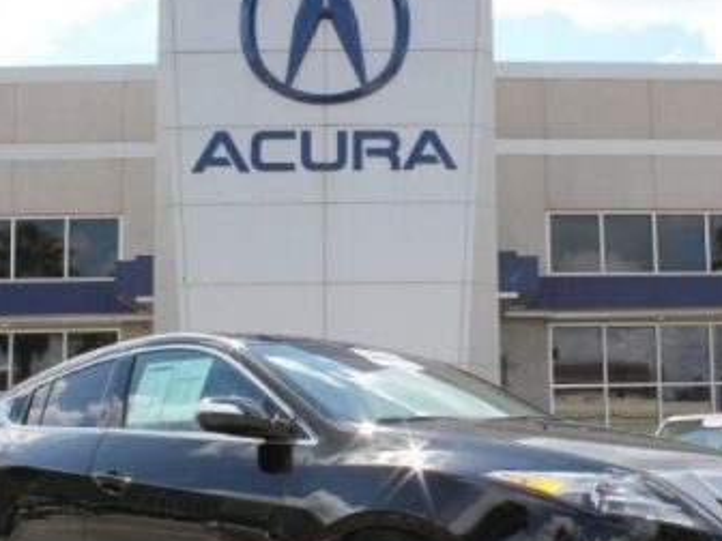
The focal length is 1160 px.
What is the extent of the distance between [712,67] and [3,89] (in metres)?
12.7

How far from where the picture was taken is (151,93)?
69.5ft

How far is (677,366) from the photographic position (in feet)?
65.3

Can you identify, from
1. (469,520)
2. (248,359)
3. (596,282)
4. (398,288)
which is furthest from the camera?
(596,282)

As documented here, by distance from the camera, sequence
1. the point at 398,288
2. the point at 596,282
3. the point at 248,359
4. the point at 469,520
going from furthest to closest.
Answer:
1. the point at 596,282
2. the point at 398,288
3. the point at 248,359
4. the point at 469,520

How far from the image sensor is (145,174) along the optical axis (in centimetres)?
2089

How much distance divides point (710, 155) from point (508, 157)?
3645mm

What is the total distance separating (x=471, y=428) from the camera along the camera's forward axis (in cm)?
433

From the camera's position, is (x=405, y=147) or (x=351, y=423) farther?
(x=405, y=147)

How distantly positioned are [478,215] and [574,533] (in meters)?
12.3

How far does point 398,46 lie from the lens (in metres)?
16.0

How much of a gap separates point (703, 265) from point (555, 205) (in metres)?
2.86

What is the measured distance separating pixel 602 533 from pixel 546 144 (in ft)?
57.0

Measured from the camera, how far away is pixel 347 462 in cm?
421

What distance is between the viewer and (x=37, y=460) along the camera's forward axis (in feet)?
17.6

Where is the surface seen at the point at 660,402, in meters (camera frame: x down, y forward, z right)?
(2.28, 19.79, 5.20)

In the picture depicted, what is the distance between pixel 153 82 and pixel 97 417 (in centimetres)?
1654

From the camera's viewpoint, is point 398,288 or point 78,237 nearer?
point 398,288

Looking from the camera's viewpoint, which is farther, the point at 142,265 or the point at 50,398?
the point at 142,265

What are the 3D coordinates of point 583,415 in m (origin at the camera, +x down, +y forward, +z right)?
(2.50, 19.82, 3.85)

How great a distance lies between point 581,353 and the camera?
65.5 ft

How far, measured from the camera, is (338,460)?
4.24m

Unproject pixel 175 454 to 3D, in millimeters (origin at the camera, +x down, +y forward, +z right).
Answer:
(756, 4792, -761)
